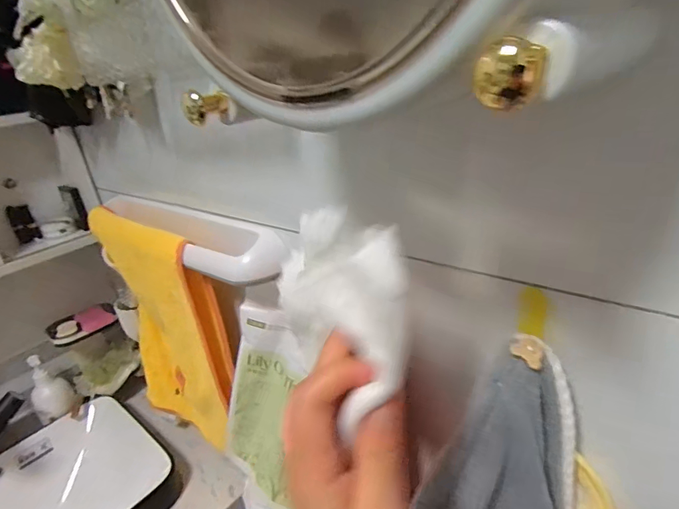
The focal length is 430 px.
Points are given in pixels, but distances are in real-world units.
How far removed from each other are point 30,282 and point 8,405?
0.738 feet

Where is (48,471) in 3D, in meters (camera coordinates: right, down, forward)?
(-0.506, 0.377, 0.735)

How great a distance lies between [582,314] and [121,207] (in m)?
0.695

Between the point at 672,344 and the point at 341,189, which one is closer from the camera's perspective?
the point at 672,344

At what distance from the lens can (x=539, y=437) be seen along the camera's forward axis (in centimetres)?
28.9

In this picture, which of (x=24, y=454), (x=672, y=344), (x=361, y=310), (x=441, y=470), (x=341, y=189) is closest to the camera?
(x=361, y=310)

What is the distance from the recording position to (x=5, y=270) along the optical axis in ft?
2.142

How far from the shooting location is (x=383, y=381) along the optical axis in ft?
0.655

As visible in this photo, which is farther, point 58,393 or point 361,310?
point 58,393

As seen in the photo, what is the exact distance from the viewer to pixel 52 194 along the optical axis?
803 millimetres

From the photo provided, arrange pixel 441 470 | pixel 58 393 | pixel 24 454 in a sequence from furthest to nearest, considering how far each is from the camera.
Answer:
pixel 58 393
pixel 24 454
pixel 441 470

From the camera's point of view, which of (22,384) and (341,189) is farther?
(22,384)

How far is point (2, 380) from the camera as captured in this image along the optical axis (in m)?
0.755

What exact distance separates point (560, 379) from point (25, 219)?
894mm

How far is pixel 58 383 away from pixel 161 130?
22.68 inches

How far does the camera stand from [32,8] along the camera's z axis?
17.27 inches

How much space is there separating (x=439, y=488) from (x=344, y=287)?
0.603 feet

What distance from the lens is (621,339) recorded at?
264 millimetres

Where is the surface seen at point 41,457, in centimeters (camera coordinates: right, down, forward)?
(-52.0, 35.5, 73.9)

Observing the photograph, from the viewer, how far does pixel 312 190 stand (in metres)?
0.391

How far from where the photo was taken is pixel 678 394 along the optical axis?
260 millimetres

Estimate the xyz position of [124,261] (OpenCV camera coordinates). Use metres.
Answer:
(-0.315, 0.010, 0.622)

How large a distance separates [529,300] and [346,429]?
0.558 ft
